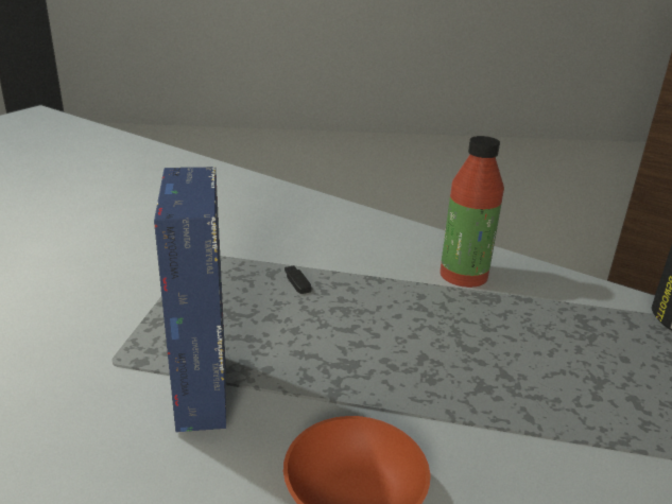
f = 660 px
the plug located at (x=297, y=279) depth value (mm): 696
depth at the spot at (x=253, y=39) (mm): 2801
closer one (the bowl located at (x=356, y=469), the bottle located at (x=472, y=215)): bowl
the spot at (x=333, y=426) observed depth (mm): 491
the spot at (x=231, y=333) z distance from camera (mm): 621
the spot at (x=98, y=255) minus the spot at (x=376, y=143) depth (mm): -2128
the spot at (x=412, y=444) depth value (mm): 473
